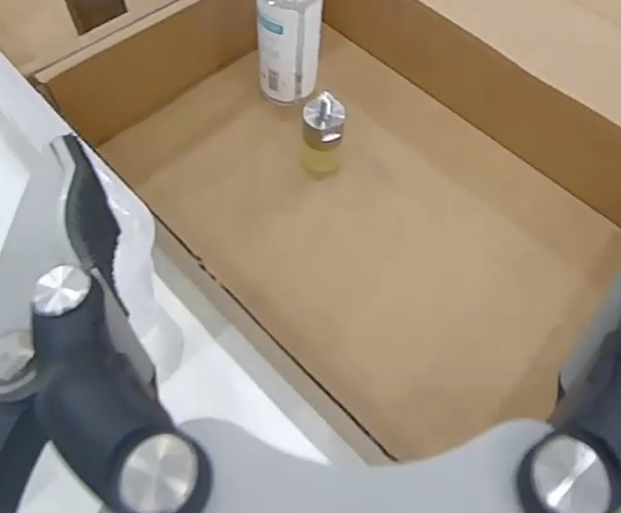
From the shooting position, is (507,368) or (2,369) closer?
(2,369)

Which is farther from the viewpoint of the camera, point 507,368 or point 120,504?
point 507,368

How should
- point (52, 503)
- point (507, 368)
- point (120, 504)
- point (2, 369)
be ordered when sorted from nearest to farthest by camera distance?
point (120, 504), point (2, 369), point (52, 503), point (507, 368)

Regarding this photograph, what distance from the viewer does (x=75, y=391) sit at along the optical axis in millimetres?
82

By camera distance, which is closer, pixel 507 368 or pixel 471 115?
pixel 507 368

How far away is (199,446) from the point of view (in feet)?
0.23

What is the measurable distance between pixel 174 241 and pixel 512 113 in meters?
0.22

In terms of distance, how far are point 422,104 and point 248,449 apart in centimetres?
35.1

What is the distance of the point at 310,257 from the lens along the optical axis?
0.33 m

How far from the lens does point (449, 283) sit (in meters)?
0.33

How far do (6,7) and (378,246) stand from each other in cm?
33.9

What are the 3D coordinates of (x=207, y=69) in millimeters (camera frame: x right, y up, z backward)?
(-77, 129, -385)

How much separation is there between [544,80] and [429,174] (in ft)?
0.32

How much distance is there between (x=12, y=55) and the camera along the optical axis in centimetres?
39.6

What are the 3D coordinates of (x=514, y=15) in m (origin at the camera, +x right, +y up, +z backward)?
(0.149, 0.175, -0.374)

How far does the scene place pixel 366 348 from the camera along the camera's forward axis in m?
0.31

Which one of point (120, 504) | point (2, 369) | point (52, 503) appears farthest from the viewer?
point (52, 503)

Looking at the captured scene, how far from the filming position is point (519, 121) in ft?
1.14

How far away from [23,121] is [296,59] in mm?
154

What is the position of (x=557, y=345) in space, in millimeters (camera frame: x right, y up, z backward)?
(135, -52, -313)

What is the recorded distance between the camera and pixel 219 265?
1.079 ft

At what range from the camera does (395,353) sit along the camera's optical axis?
0.31 metres

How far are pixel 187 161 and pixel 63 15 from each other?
17.5cm
